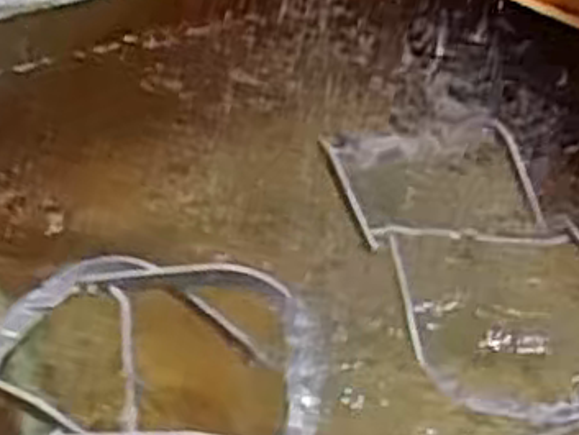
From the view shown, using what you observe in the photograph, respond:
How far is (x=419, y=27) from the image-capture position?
1149mm

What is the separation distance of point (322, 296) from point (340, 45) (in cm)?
33.9

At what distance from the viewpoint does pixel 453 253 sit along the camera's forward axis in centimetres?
94.7

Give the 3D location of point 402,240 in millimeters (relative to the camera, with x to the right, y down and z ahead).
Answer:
(94, 19, 958)

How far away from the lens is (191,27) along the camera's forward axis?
114.5 centimetres

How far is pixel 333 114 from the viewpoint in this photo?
1.09m

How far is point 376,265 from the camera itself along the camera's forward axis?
3.067ft

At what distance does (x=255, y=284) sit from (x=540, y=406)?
0.768 ft

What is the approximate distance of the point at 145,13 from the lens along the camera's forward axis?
1.14 metres

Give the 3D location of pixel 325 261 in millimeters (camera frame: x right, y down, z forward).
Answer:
(29, 36, 942)

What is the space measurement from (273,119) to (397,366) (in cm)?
31.6

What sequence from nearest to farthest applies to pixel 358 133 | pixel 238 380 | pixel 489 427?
pixel 489 427 < pixel 238 380 < pixel 358 133

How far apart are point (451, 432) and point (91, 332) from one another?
325 mm

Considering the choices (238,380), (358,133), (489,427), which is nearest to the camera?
(489,427)

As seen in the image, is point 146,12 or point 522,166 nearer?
point 522,166

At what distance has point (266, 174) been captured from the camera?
3.366ft

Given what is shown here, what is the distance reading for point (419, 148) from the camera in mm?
1046

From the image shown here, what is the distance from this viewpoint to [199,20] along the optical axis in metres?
1.15

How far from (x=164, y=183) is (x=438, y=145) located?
0.25m

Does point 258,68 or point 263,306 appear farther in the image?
point 258,68

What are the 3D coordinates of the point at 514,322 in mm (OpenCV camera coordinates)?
(172, 80, 886)

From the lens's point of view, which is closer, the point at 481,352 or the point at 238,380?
the point at 481,352

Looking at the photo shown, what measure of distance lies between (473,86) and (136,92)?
321 mm
